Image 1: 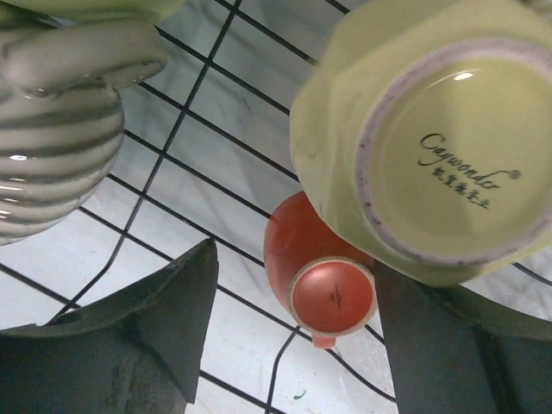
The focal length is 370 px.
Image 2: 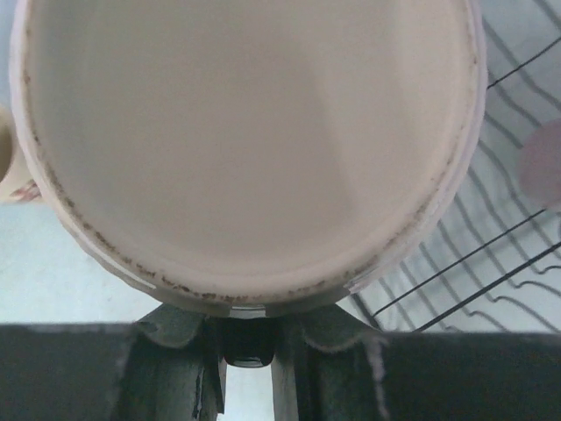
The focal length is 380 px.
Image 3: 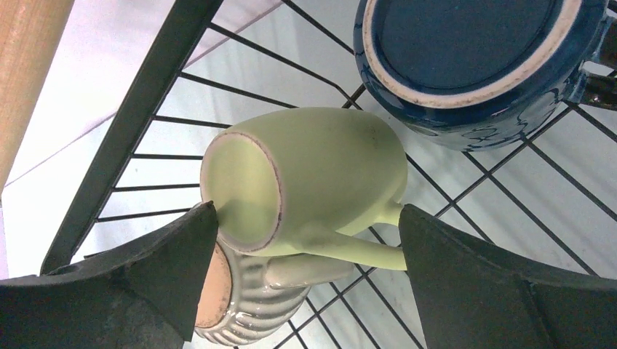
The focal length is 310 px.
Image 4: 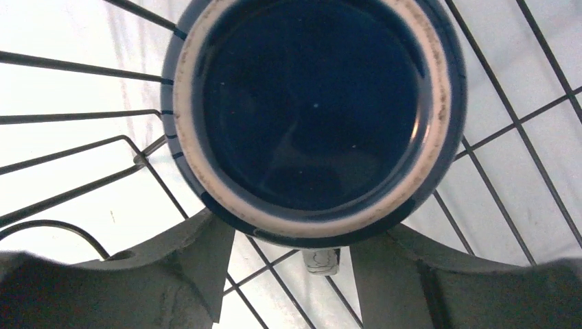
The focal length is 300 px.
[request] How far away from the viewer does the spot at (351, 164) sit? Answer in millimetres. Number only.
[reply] 84
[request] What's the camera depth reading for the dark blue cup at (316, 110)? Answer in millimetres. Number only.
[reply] 84
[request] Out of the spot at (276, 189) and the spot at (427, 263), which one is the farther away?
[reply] spot at (276, 189)
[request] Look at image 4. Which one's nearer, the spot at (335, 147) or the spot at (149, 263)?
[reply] spot at (149, 263)
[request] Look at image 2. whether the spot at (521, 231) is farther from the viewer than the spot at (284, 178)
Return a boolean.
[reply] True
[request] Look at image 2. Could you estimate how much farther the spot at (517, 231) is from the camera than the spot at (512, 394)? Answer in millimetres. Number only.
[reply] 370
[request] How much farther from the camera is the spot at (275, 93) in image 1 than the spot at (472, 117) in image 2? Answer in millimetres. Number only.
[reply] 98
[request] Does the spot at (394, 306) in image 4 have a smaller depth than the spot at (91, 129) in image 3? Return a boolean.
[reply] True
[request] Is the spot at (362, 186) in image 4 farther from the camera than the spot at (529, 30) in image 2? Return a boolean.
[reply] False
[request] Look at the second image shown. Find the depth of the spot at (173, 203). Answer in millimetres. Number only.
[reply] 89
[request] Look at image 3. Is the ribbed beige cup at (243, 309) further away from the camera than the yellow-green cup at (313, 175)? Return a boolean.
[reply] True
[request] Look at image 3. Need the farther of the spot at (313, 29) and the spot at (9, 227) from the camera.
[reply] spot at (9, 227)
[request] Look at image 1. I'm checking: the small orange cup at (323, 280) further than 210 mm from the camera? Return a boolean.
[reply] False
